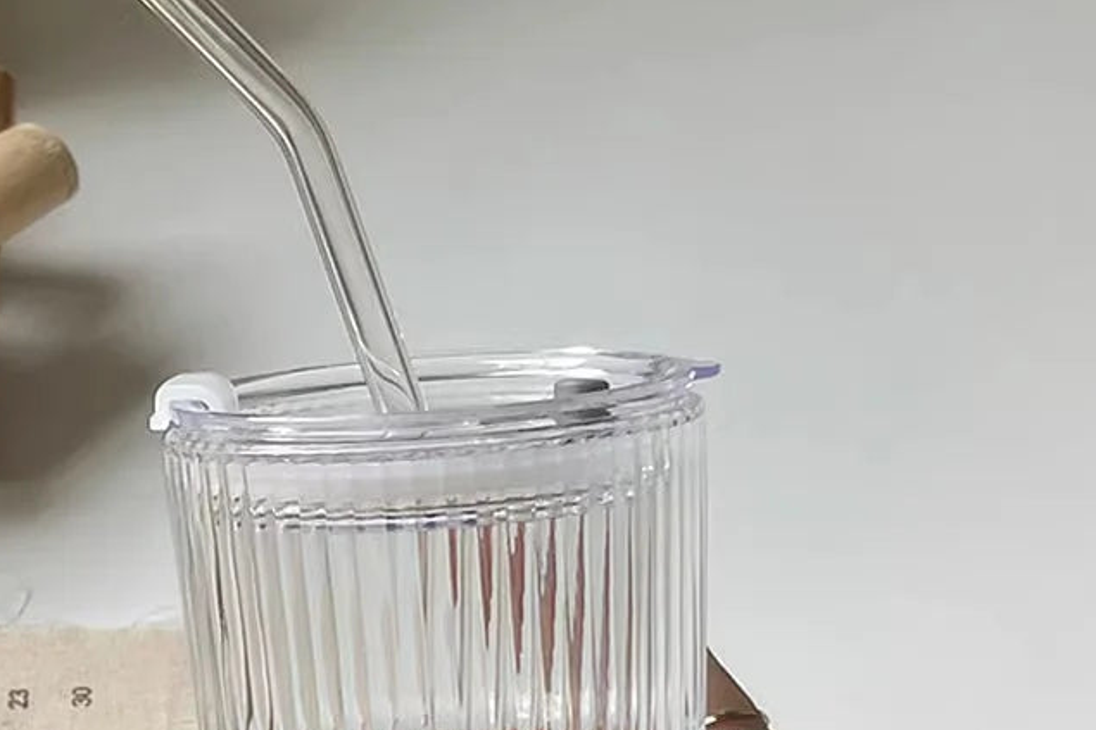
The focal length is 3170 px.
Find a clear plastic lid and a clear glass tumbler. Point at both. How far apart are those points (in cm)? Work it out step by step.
Clear plastic lid: pixel (449, 415), depth ≈ 46.1 cm
Clear glass tumbler: pixel (380, 694), depth ≈ 49.0 cm
Gap in the image plane ≈ 4.3 cm
Depth gap = 49.0 - 46.1 = 2.9 cm
Distance = √(gap in the image plane² + depth gap²) = √(4.3² + 2.9²) = 5.2 cm
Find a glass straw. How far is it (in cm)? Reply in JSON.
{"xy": [299, 156], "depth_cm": 51.8}
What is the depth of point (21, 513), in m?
0.728
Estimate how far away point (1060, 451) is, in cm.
73.2
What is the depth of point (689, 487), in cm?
50.0
